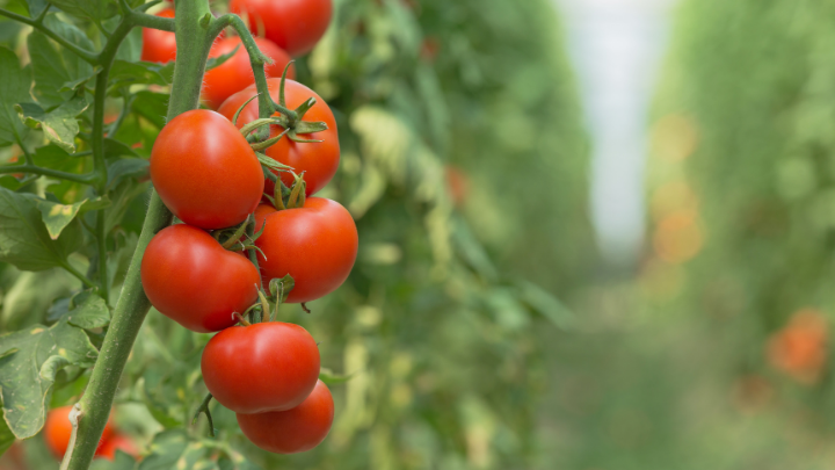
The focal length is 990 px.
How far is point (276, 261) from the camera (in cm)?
52.8
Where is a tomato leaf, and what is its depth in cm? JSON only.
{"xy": [57, 64], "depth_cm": 62.7}
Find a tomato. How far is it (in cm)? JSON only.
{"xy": [291, 150], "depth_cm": 53.4}
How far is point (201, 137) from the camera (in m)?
0.484
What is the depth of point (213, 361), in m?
0.506
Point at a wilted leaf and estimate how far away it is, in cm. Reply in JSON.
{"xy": [56, 121], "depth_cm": 56.4}
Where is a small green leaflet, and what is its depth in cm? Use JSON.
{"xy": [66, 212], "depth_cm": 56.2}
